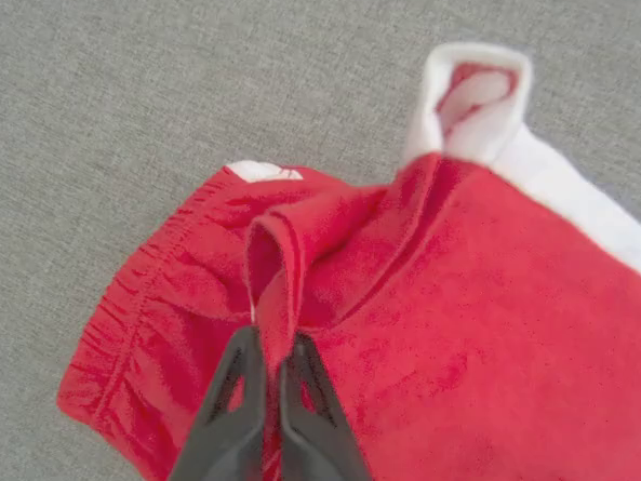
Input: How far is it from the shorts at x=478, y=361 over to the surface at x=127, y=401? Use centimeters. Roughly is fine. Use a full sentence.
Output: The actual distance between the shorts at x=478, y=361 and the surface at x=127, y=401 is close to 11 centimeters.
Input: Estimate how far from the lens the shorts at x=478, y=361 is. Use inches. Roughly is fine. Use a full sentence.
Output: The range from the camera to the shorts at x=478, y=361 is 6 inches.
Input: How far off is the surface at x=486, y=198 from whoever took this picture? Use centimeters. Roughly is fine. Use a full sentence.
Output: The range from the camera to the surface at x=486, y=198 is 15 centimeters.
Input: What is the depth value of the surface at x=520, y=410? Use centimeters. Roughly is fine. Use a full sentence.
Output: The surface at x=520, y=410 has a depth from the camera of 15 centimeters.
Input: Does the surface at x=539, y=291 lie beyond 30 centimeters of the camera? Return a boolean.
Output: false
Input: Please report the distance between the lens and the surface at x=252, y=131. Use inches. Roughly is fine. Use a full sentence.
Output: From the viewpoint of this photo, the surface at x=252, y=131 is 8 inches away.
